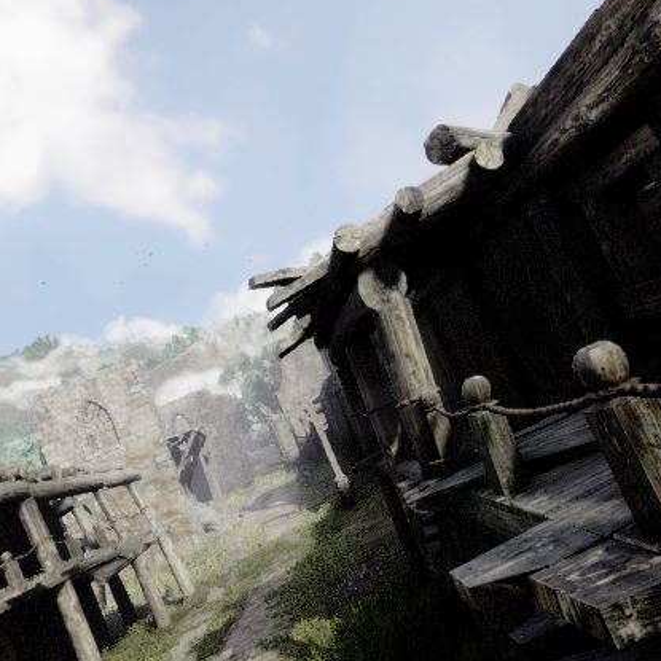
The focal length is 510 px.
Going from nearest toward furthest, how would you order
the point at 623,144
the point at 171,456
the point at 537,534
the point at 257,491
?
the point at 537,534 → the point at 623,144 → the point at 171,456 → the point at 257,491

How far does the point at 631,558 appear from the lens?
198 centimetres

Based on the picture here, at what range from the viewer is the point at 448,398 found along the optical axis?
11529 millimetres

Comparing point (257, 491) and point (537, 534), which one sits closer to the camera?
point (537, 534)

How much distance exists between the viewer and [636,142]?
4.25m

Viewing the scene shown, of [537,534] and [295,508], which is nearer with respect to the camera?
[537,534]

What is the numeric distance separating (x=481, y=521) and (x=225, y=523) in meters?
30.0

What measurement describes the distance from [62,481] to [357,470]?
930cm

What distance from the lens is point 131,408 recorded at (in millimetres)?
28148

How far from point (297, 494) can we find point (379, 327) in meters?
26.4

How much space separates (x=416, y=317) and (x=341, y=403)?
2166cm

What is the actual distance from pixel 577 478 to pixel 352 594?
845cm

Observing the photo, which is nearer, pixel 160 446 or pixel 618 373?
pixel 618 373

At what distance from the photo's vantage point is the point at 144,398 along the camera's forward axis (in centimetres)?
2840

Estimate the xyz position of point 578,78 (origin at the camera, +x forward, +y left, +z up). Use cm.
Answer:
(464, -219, 223)

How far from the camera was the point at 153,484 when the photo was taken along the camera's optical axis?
27196 millimetres

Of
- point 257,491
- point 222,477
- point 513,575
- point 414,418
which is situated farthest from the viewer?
point 222,477

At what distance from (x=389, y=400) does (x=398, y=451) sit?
0.74m

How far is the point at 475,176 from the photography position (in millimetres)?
5800

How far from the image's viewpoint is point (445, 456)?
4986 mm

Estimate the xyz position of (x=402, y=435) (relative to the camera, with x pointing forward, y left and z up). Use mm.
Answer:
(7427, -1017, -1518)

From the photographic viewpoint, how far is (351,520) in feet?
60.8

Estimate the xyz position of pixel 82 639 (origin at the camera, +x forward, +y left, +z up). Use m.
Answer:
(11.07, 5.56, -6.88)
